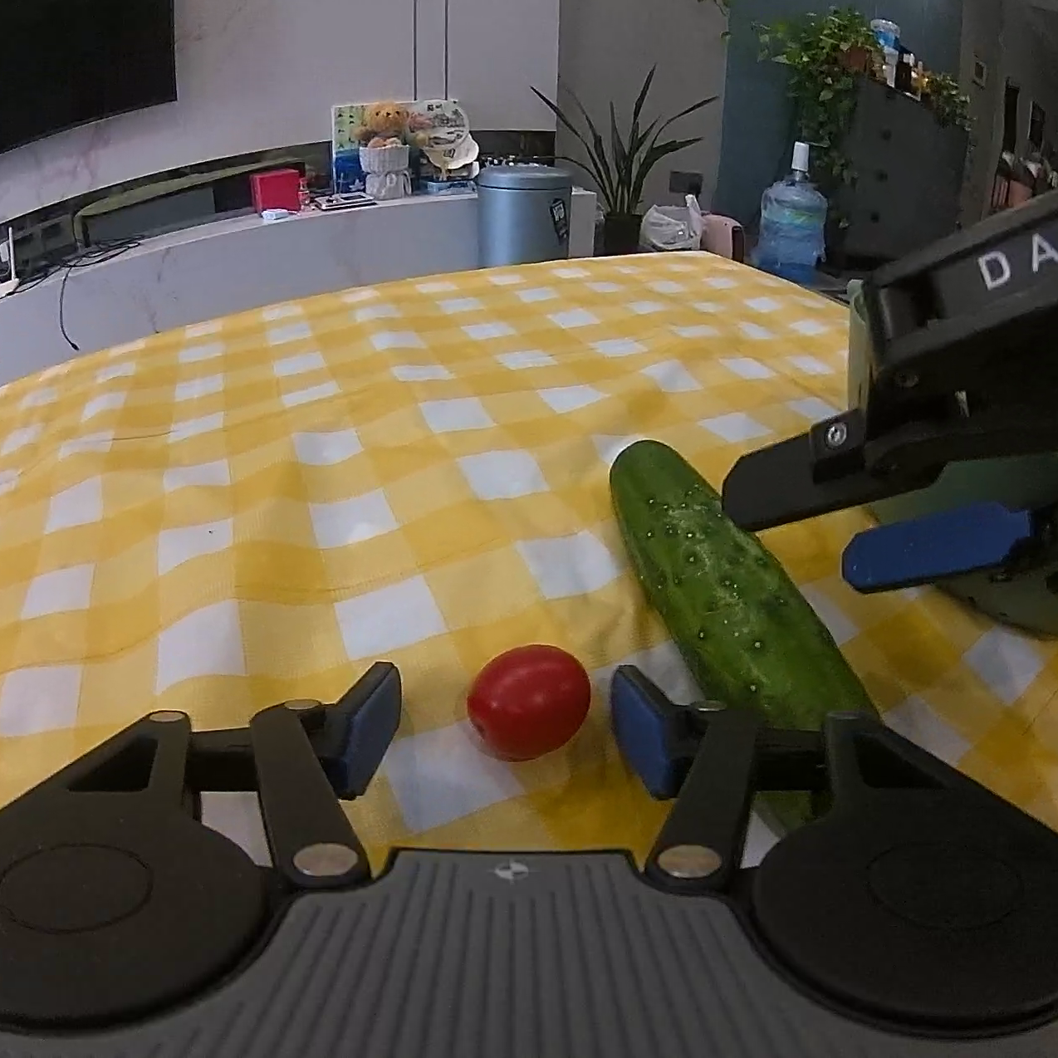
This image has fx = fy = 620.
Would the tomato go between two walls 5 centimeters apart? Yes
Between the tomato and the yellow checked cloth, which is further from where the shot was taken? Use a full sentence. Comparing the tomato and the yellow checked cloth, the more distant object is the yellow checked cloth.
